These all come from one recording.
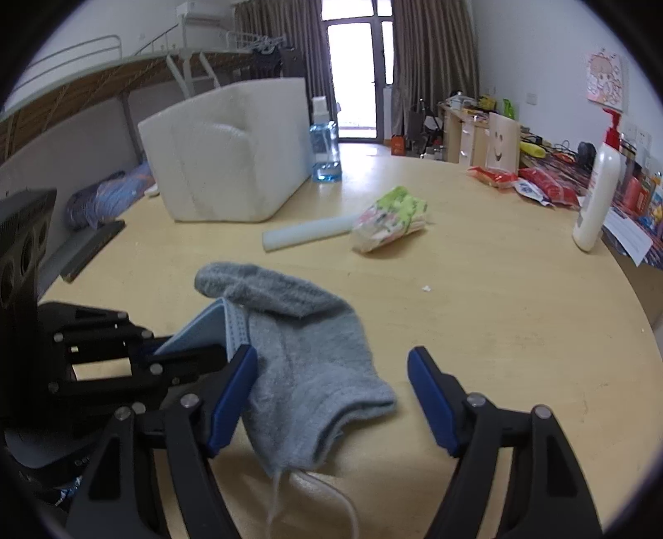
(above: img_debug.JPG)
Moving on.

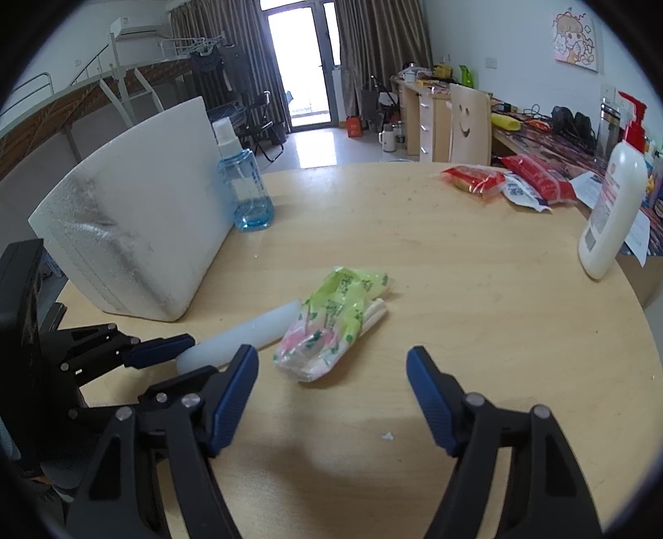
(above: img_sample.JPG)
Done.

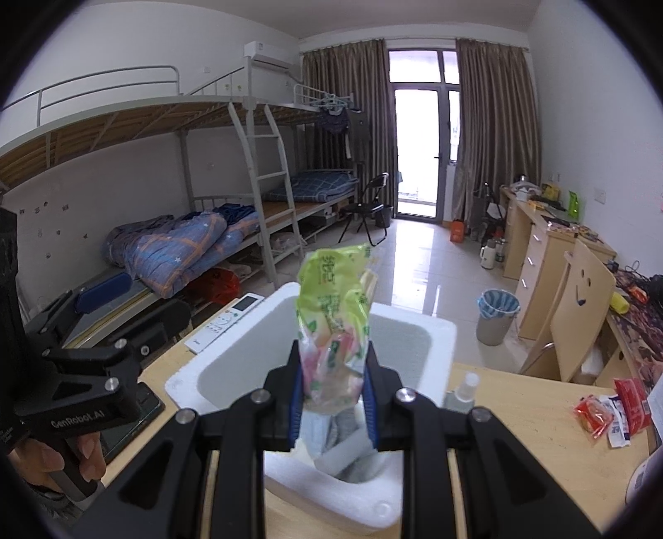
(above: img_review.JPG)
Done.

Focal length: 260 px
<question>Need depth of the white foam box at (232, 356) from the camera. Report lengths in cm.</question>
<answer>19.0cm.</answer>
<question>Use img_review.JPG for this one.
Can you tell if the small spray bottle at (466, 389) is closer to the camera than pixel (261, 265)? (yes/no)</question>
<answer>Yes.</answer>
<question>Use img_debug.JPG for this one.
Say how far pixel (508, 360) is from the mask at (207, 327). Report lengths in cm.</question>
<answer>18.4cm.</answer>
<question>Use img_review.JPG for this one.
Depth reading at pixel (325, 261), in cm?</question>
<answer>11.6cm.</answer>
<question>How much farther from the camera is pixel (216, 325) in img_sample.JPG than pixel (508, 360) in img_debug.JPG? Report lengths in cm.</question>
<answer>5.8cm.</answer>
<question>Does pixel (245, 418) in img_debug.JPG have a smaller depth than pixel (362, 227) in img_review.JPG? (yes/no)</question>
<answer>Yes.</answer>
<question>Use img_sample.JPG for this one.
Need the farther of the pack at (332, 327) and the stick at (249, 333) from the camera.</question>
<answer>The stick.</answer>
